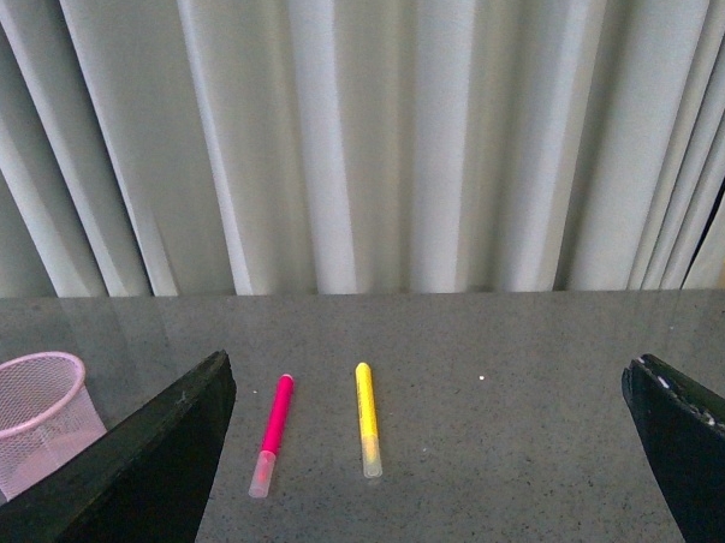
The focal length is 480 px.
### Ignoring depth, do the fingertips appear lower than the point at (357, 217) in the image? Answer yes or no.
Yes.

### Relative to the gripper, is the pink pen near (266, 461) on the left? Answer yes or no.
Yes

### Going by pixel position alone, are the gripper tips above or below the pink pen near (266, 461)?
The gripper tips appear above the pink pen near (266, 461) in the image.

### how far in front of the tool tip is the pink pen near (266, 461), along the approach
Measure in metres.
The approach-axis offset between the TCP and the pink pen near (266, 461) is 0.194 metres.

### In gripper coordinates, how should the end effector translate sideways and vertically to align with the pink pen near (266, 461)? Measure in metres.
Aligning the claw with the pink pen near (266, 461) in the gripper's own frame takes 0.110 metres to the left and 0.289 metres down.

